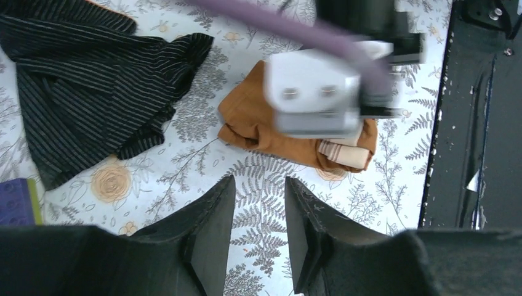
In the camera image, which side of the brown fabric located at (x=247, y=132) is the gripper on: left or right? right
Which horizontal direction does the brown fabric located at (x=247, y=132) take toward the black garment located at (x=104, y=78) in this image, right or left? left
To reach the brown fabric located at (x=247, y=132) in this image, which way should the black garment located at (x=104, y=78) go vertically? down
